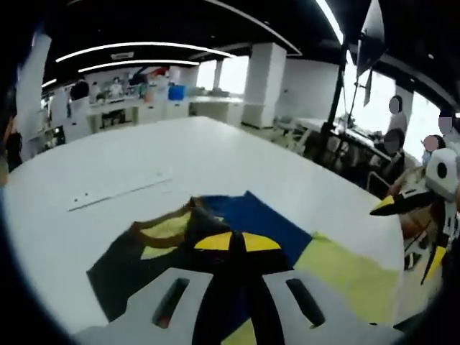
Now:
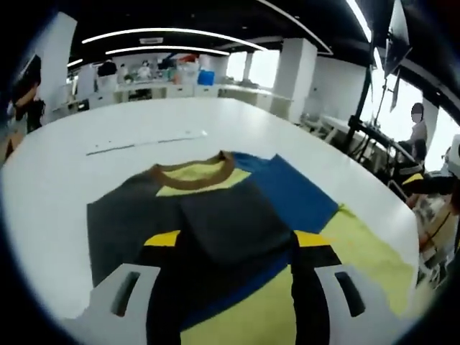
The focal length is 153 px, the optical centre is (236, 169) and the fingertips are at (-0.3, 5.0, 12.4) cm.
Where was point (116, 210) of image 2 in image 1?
[112, 276]
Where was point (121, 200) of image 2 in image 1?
[114, 266]
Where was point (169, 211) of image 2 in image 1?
[154, 272]
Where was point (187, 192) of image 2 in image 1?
[168, 251]
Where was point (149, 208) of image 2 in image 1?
[139, 271]
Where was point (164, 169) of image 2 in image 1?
[143, 227]
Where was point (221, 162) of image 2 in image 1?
[193, 211]
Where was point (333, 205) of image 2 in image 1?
[306, 237]
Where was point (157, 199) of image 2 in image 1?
[142, 262]
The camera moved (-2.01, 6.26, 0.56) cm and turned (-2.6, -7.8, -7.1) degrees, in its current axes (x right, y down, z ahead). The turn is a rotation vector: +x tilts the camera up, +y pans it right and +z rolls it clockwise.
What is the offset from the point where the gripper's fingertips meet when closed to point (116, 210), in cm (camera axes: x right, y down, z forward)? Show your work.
Match in image 1: (112, 276)
Lens distortion: too large to triangulate
Estimated depth ≈ 13.1 cm
Right of the camera ≈ -13.9 cm
Down from the camera ≈ 4.7 cm
From the fingertips = (right, down, depth) - fingertips = (-13.9, 4.7, 13.1) - (-0.3, 5.0, 12.4) = (-13.6, -0.3, 0.7) cm
Between the fingers? no
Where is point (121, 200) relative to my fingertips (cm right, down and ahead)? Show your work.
Match in image 1: (114, 266)
Lens distortion: too large to triangulate
Estimated depth ≈ 14.4 cm
Right of the camera ≈ -13.9 cm
Down from the camera ≈ 3.7 cm
From the fingertips = (right, down, depth) - fingertips = (-13.9, 3.7, 14.4) - (-0.3, 5.0, 12.4) = (-13.6, -1.3, 2.0) cm
Between the fingers? no
